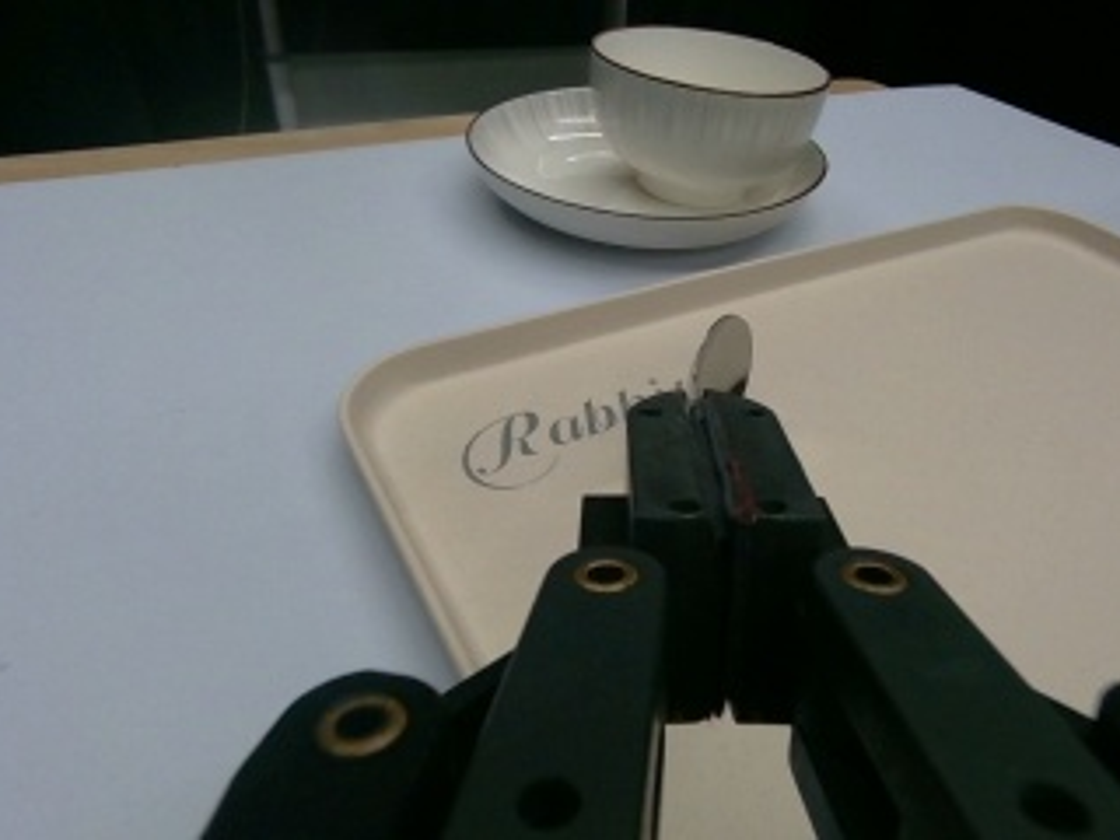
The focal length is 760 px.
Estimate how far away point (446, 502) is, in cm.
22.1
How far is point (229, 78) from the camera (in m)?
1.49
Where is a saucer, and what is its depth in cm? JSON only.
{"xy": [554, 173], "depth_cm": 40.5}
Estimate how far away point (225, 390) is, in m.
0.26
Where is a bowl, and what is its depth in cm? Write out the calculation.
Pixel: (708, 96)
Edges: (600, 117), (817, 117)
Size in pixels = 817 - 600 = 217 px
True size ≈ 9.9 cm
Depth = focal length × true size / size in pixels = 760 × 9.9 / 217 = 34.7 cm
